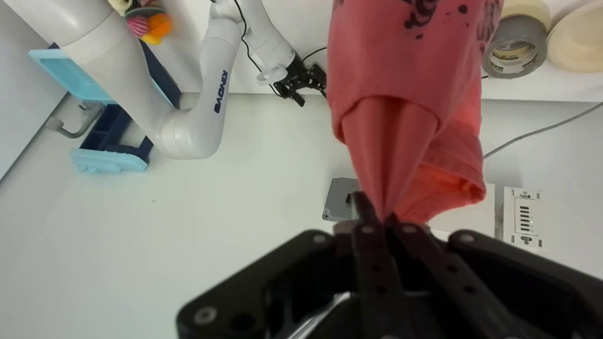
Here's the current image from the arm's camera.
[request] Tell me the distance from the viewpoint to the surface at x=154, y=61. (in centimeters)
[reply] 103.4cm, roughly.
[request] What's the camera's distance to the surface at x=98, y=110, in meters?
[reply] It's 1.183m away.
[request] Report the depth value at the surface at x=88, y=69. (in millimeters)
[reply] 499mm.
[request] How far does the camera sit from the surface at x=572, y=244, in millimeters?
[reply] I'd say 630mm.
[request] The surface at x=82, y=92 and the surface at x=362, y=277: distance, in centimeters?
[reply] Close to 134.1cm.
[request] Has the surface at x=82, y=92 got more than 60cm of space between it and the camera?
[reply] Yep.
